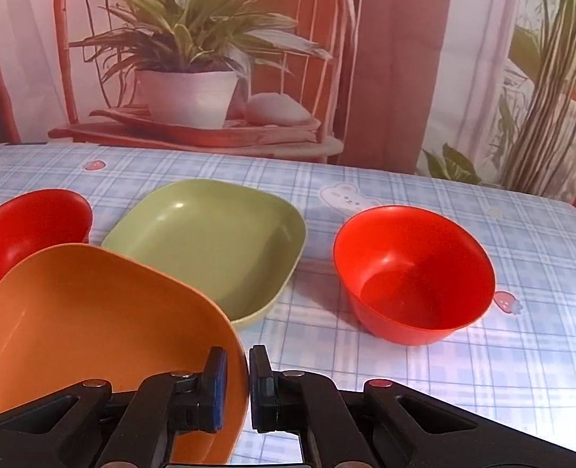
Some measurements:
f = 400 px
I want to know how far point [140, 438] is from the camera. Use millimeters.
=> 61mm.
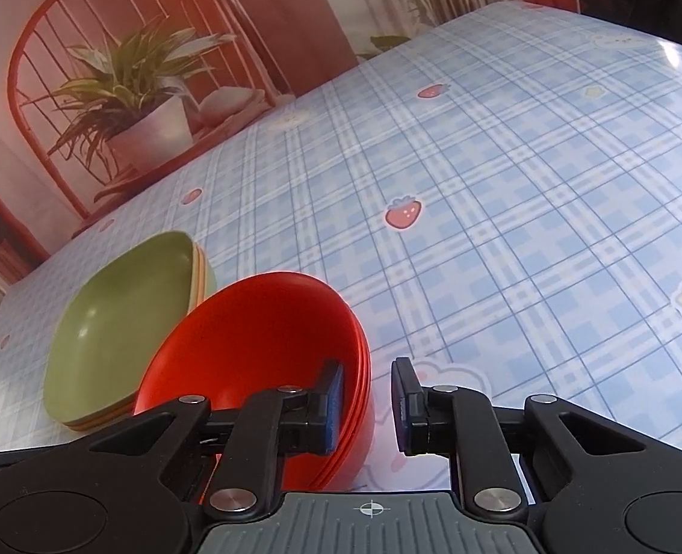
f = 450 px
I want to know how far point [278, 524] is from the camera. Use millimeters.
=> 51mm.
